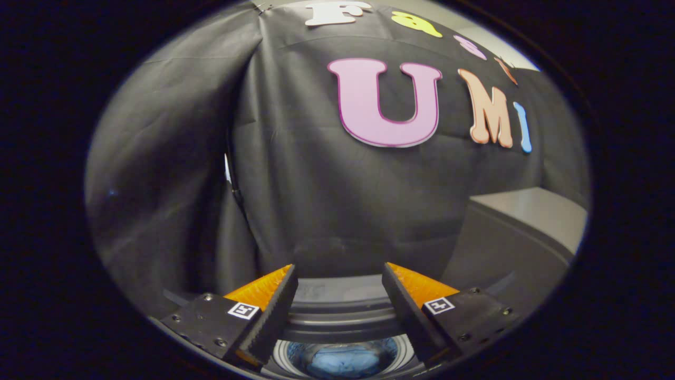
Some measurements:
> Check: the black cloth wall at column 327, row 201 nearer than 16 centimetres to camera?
No
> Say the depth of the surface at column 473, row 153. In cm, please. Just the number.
36.8
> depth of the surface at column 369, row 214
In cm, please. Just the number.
40.8
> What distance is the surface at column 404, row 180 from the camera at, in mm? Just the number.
388
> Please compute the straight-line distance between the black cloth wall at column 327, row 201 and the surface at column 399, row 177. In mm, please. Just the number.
179
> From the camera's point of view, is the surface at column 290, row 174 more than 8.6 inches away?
Yes
